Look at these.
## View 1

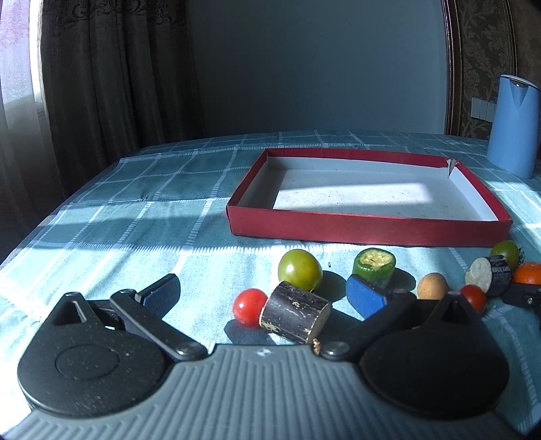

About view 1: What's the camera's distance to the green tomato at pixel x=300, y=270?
About 0.168m
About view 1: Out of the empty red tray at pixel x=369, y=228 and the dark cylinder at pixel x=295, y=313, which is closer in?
The dark cylinder
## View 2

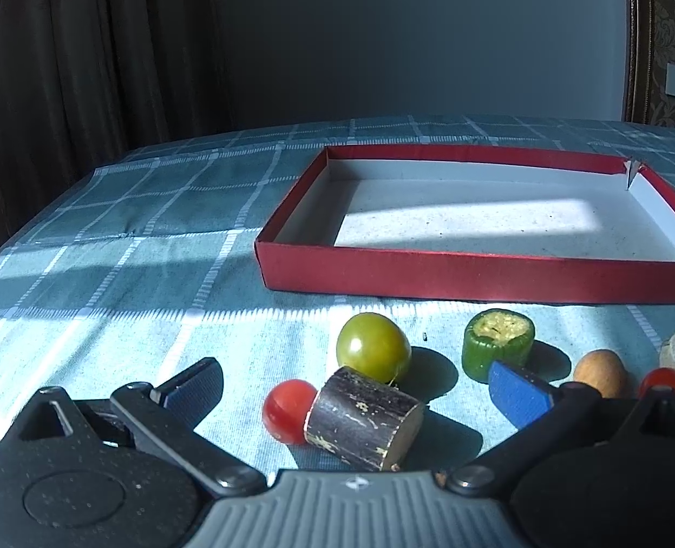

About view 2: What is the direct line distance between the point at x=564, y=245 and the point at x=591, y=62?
About 0.967m
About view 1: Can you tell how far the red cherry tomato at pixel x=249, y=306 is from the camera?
About 0.153m
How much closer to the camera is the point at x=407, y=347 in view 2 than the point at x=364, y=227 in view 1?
0.044m
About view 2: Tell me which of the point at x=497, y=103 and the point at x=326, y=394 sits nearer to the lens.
The point at x=326, y=394
